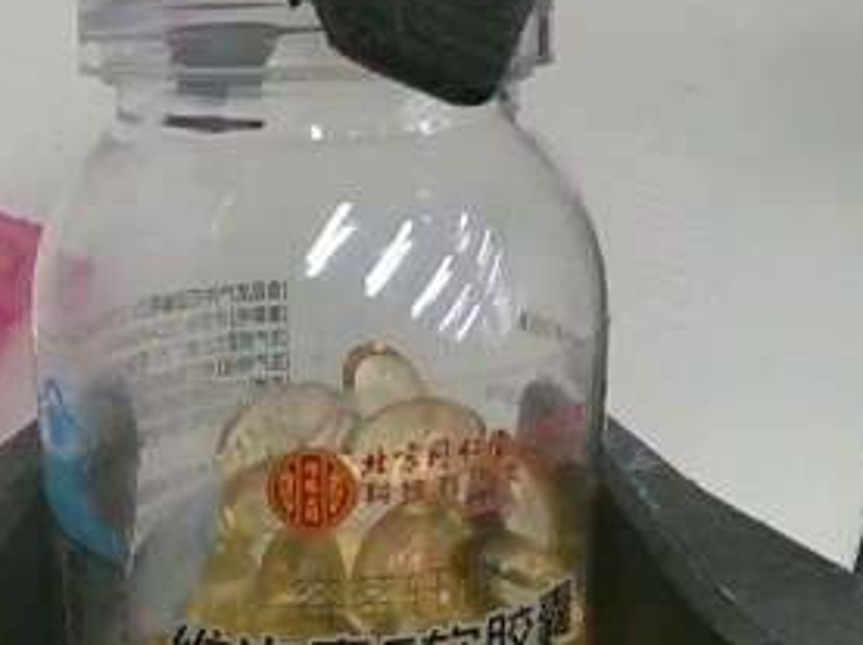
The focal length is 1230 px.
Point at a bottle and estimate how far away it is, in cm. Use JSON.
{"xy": [319, 300], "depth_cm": 9.0}
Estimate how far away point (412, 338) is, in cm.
9.1
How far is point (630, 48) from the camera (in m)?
0.42
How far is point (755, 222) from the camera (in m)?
0.38
